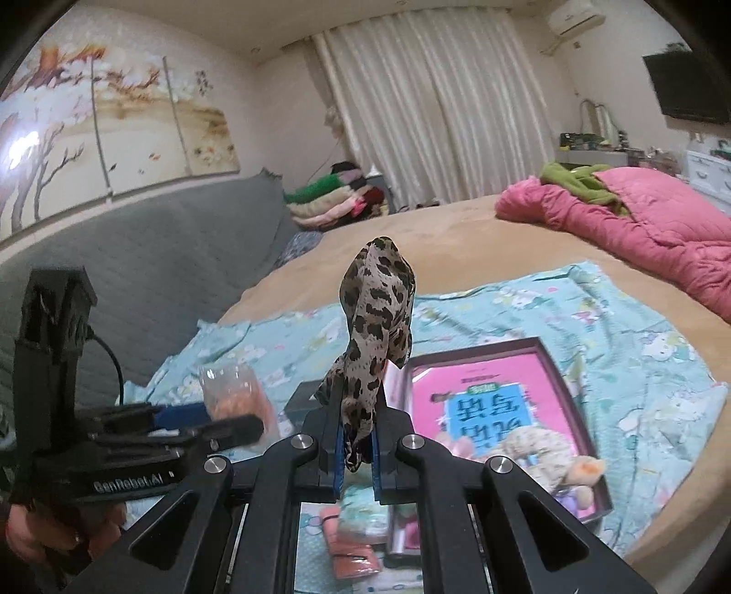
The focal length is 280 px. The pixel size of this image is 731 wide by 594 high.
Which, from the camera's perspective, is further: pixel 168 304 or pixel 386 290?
pixel 168 304

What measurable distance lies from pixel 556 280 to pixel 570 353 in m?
0.292

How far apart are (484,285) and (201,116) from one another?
1.981 metres

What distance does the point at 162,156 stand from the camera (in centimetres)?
103.7

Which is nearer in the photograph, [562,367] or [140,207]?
[562,367]

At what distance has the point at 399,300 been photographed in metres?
0.098

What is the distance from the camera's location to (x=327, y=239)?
1715 mm

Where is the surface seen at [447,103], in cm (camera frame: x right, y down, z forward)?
(87.6, -210.2, 216.6)

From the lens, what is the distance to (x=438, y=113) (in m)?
2.235

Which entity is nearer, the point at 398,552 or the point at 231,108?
the point at 398,552

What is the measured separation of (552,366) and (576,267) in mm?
369

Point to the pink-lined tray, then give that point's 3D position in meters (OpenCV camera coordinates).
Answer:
(554, 413), at (0.255, 0.131, 0.289)

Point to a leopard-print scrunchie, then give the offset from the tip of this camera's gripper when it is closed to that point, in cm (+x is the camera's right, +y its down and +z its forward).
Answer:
(377,338), offset (0.5, -2.8, -3.5)

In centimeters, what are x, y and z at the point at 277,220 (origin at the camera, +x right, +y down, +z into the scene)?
(-54.1, -60.1, 172.2)

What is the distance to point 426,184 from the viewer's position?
2642 mm

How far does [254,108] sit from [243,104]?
0.728 feet

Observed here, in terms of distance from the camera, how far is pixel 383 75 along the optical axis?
209.5 cm

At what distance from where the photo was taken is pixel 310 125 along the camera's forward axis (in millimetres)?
2457

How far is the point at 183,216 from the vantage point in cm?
99.5
